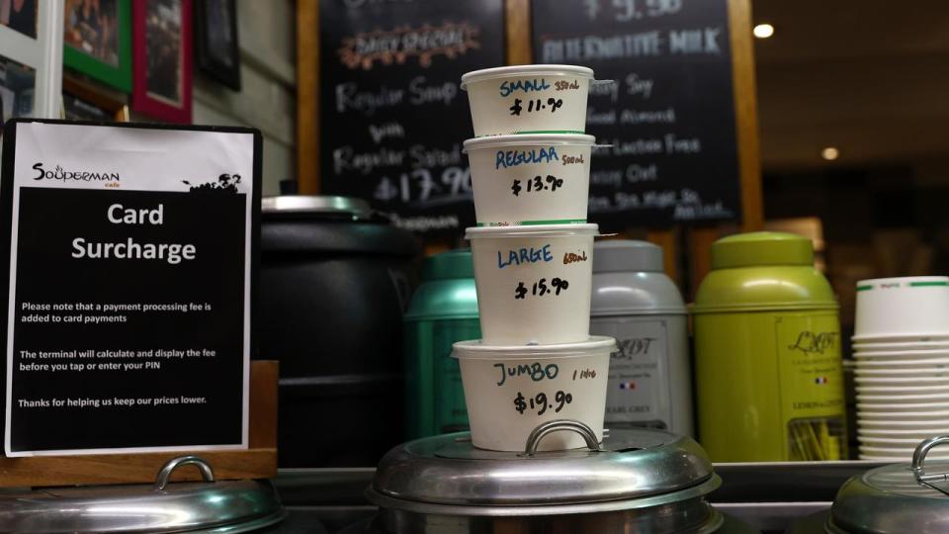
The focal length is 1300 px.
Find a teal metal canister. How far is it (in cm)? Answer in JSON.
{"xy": [434, 343], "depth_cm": 142.9}
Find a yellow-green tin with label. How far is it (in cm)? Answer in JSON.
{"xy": [767, 353], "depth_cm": 141.1}
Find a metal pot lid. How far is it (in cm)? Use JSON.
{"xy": [545, 474], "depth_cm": 114.1}
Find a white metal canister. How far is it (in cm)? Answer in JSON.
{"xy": [642, 337], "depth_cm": 142.1}
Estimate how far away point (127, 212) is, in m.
1.259
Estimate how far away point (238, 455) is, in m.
1.250
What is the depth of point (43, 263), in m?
1.235
